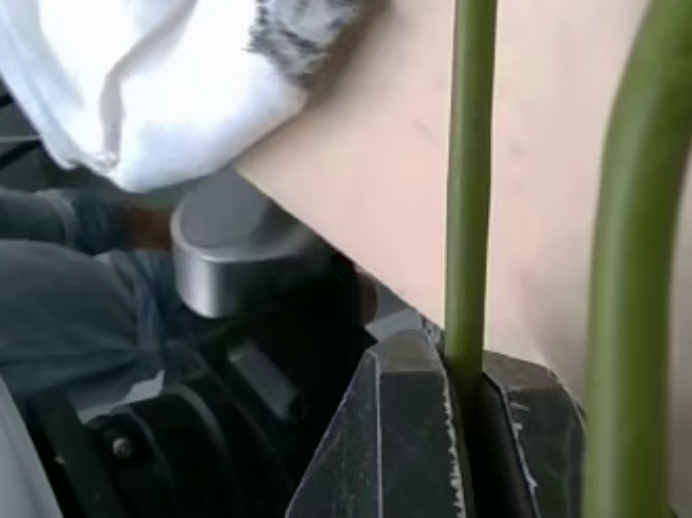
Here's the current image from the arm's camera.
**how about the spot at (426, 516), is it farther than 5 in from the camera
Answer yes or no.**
No.

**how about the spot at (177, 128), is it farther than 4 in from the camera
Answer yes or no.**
Yes.

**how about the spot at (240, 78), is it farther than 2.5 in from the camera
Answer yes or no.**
Yes.

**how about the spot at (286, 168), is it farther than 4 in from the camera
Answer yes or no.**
Yes.

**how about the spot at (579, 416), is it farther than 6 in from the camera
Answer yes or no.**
No.

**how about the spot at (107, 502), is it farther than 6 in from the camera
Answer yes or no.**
Yes.

